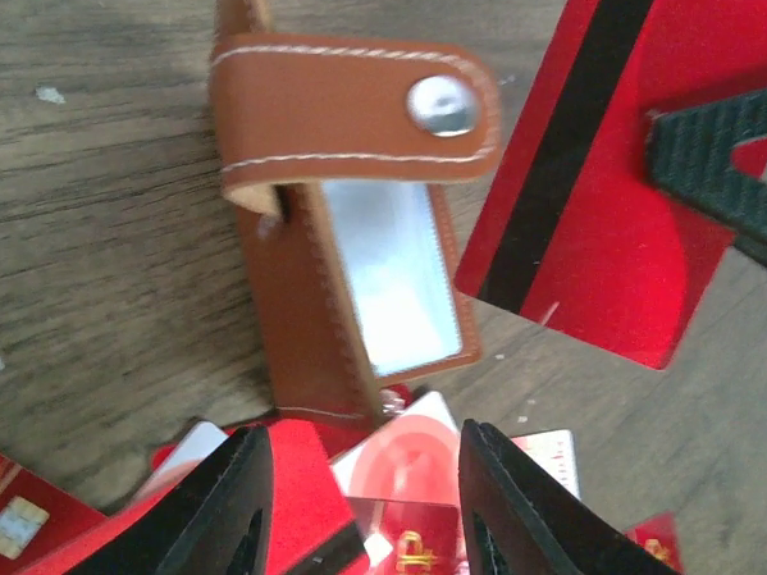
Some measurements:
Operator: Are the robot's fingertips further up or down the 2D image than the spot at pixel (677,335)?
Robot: down
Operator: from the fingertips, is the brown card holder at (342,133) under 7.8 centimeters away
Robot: yes
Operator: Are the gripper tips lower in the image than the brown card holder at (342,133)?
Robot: yes
